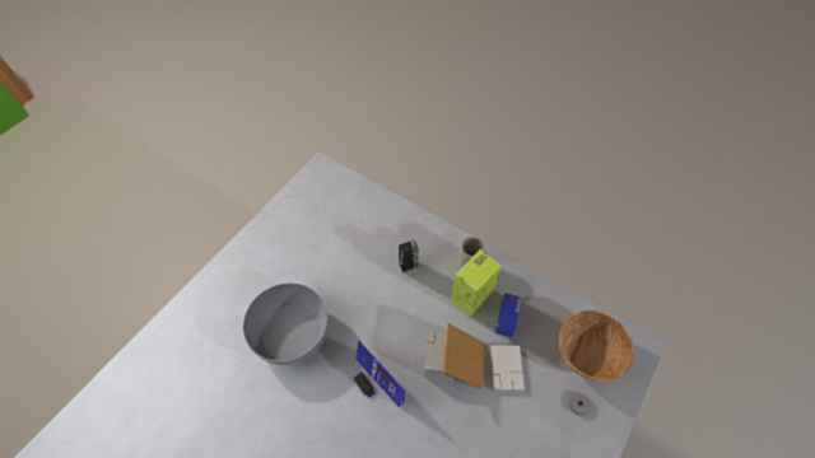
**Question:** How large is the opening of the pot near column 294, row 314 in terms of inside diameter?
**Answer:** 6.2 inches

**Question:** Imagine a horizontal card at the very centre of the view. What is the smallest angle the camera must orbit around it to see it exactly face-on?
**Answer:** 32 deg

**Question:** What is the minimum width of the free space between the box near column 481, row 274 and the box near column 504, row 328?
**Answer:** 0.9 inches

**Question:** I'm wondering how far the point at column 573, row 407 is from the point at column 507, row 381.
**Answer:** 5.0 inches

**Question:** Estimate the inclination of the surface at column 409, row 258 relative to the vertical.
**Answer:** 0 deg

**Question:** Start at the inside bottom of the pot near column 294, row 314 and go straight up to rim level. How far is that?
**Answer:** 2.4 inches

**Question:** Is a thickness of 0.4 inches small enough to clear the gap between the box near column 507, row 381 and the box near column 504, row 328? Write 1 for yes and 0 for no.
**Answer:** 1

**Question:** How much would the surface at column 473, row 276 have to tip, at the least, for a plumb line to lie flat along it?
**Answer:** 89 deg

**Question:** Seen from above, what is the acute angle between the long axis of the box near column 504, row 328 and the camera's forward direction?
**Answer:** 17 deg

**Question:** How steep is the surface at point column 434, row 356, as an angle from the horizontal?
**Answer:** 0 deg

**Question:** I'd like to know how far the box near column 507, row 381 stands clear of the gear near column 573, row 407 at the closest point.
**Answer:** 3.3 inches

